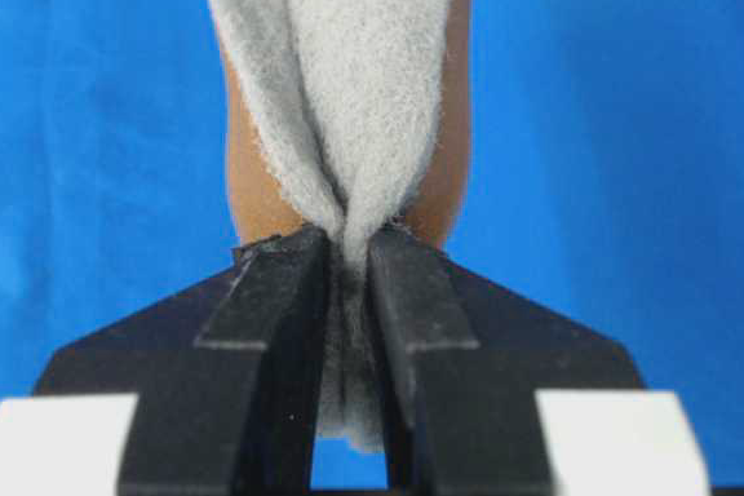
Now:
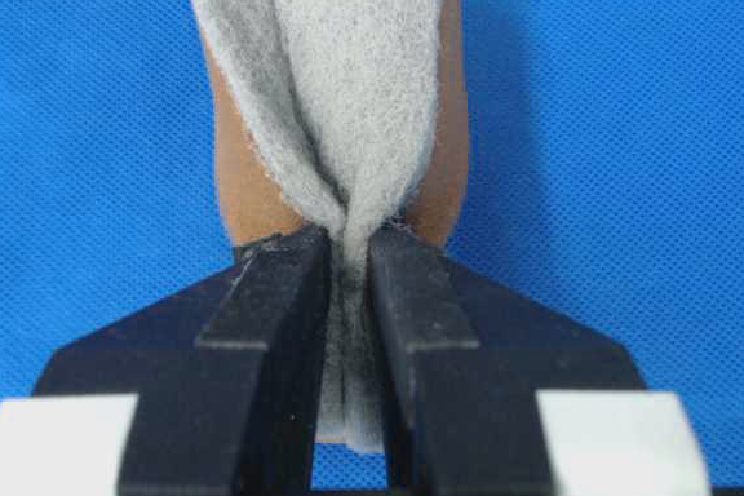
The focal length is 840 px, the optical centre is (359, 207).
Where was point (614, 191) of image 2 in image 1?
hidden
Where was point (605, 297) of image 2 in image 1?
hidden
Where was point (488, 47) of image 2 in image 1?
hidden
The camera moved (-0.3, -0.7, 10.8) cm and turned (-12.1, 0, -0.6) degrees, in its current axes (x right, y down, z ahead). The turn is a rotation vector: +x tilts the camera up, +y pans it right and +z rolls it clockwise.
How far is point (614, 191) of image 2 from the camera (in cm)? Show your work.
Same point in image 1: hidden, so can't triangulate
Depth by eye ~ 18.2 cm
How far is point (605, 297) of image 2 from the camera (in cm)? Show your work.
Same point in image 1: hidden, so can't triangulate
Depth by eye ~ 17.8 cm
